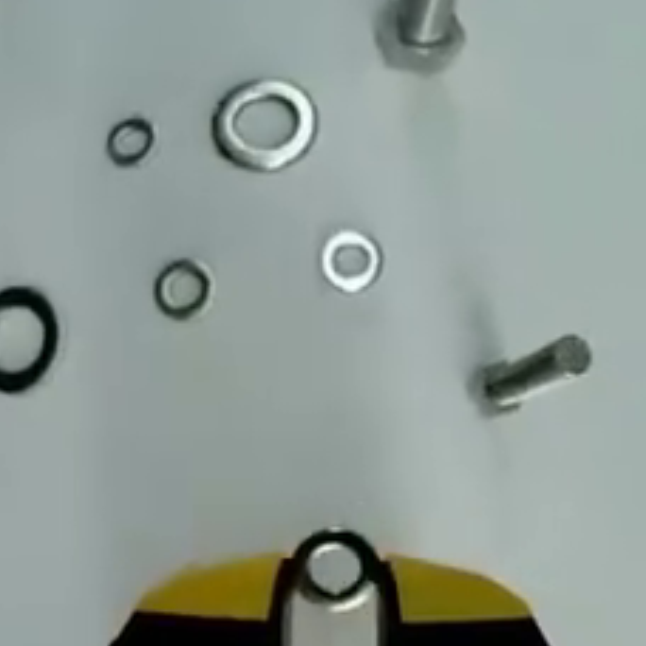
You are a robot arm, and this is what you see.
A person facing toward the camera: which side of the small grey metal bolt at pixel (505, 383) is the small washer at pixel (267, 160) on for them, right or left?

right

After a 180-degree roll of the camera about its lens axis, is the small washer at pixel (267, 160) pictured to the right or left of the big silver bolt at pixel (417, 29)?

right

